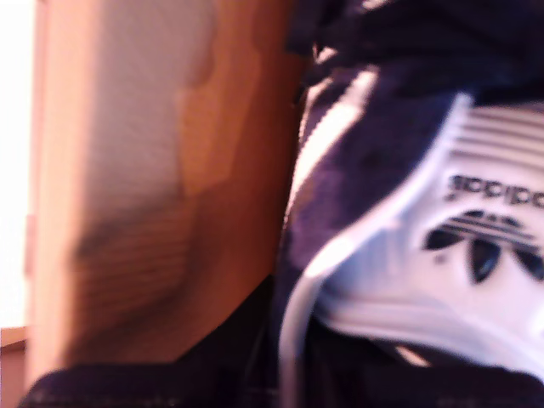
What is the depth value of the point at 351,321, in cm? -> Roughly 8.1 centimetres.
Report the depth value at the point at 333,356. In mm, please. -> Roughly 81 millimetres.
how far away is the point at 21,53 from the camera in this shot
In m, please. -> Roughly 0.241 metres.
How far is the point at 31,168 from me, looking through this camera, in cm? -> Roughly 25.4 centimetres.
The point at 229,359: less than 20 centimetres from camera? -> Yes.
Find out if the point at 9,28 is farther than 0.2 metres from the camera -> Yes.
